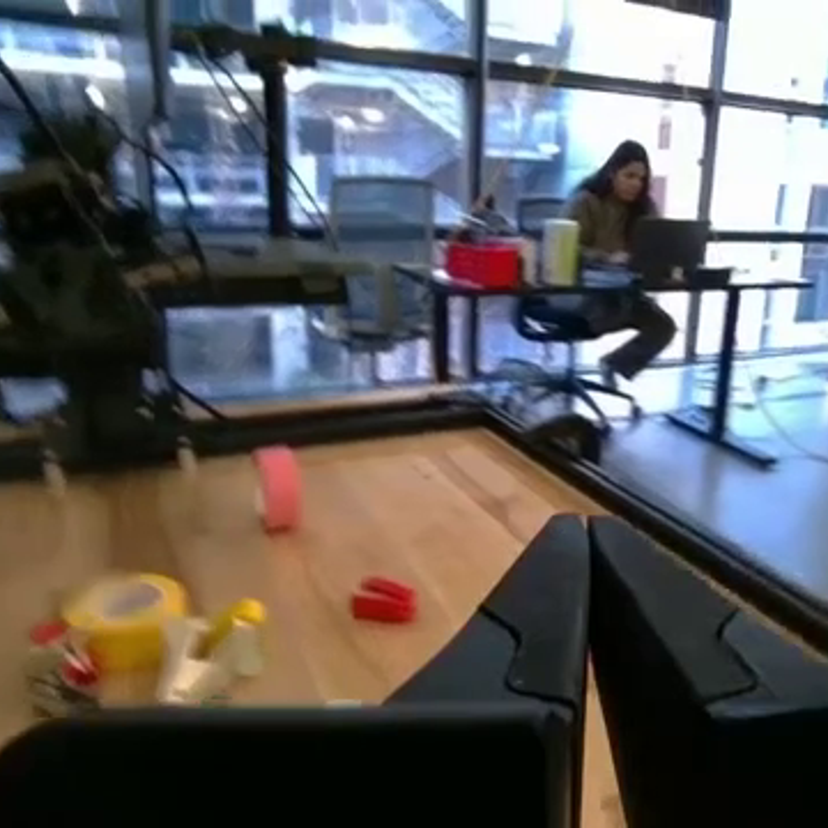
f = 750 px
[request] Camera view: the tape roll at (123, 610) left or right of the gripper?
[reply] Left
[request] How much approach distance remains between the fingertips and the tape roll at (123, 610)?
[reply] 10.1in
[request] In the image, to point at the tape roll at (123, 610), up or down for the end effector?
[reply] Down
